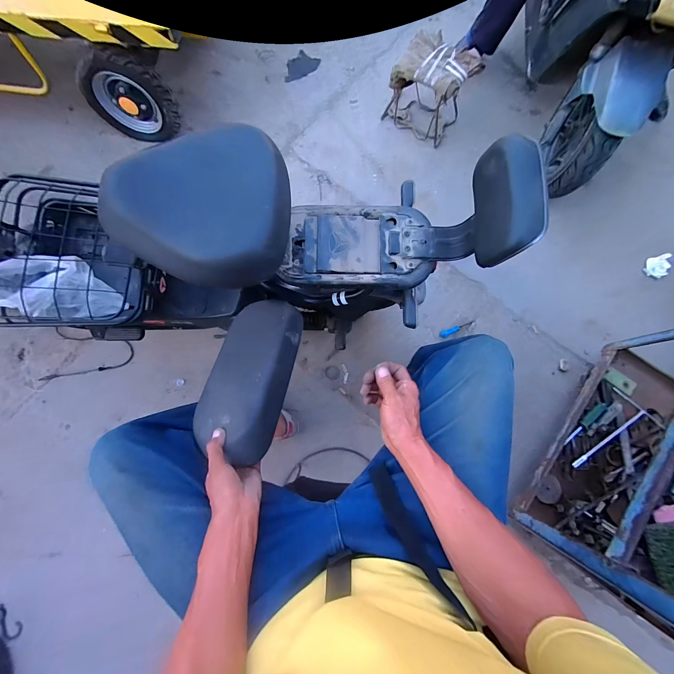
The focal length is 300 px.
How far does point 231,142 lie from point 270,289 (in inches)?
10.96

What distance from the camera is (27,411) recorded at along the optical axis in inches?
36.09

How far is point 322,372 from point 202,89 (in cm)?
129.5

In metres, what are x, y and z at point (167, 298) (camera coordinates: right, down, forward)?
(-0.409, -0.093, 0.729)

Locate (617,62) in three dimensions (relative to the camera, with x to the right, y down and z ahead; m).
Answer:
(0.727, -0.711, 0.781)

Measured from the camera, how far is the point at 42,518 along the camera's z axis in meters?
0.853

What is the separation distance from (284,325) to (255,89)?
4.176ft

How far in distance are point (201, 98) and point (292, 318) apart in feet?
4.166

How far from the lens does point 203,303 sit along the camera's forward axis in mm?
753

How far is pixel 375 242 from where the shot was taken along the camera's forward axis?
0.582m

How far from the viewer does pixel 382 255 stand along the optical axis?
0.574 m

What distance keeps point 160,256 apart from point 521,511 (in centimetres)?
105.0

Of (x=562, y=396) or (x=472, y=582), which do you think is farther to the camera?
(x=562, y=396)

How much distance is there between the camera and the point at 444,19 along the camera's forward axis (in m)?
1.314

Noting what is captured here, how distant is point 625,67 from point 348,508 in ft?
4.051

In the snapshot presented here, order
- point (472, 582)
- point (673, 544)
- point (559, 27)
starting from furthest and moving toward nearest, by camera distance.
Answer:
point (559, 27)
point (673, 544)
point (472, 582)

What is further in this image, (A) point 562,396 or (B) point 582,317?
(B) point 582,317

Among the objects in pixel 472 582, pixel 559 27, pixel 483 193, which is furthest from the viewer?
pixel 559 27

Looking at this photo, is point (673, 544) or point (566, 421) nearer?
point (673, 544)

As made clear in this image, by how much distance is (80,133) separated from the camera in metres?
1.201

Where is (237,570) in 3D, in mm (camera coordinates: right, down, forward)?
(-125, 294, 381)

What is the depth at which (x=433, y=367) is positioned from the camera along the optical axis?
58.7cm

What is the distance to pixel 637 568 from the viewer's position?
55.5cm
